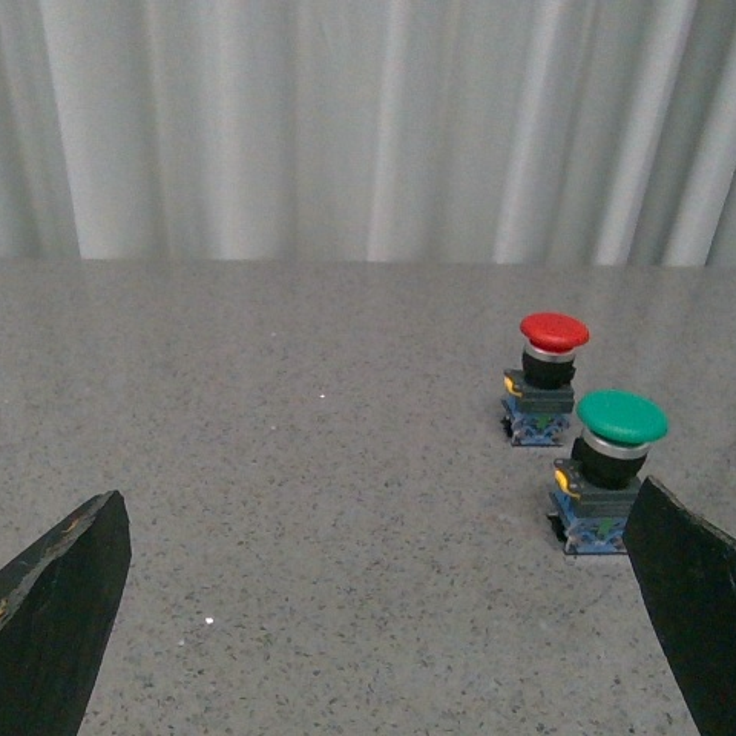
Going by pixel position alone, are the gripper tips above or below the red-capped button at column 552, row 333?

below

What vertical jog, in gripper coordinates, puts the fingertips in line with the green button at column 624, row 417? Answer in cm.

8.1 cm down

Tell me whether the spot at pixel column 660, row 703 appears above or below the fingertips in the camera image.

below

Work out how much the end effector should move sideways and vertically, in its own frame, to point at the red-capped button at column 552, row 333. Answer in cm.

12.7 cm right / 8.1 cm down

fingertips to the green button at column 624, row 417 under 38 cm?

yes

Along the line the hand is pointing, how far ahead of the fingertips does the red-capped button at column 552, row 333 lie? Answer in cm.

approximately 23.2 cm

